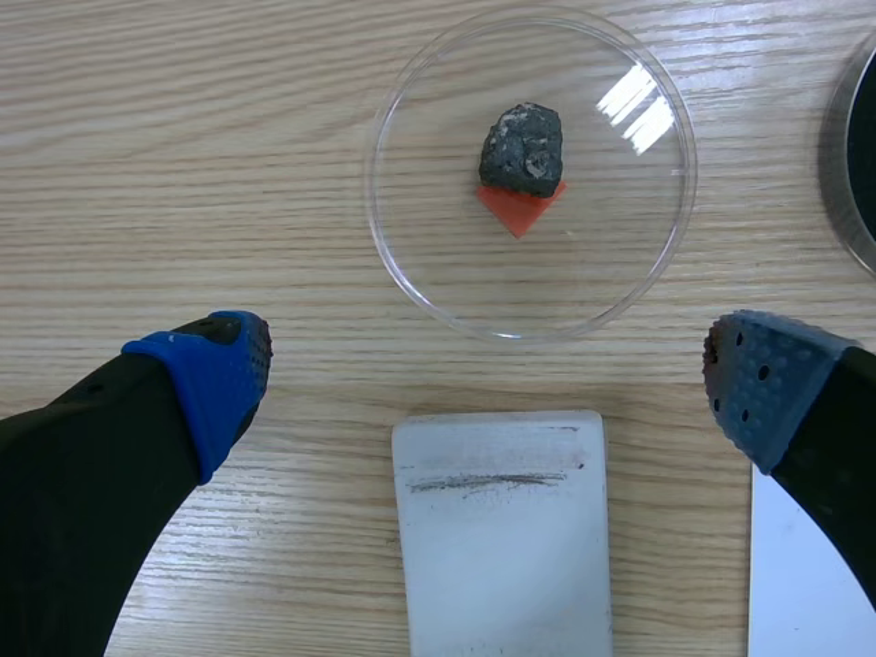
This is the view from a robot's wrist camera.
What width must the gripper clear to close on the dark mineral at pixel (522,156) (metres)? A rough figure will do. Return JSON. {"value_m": 0.02}
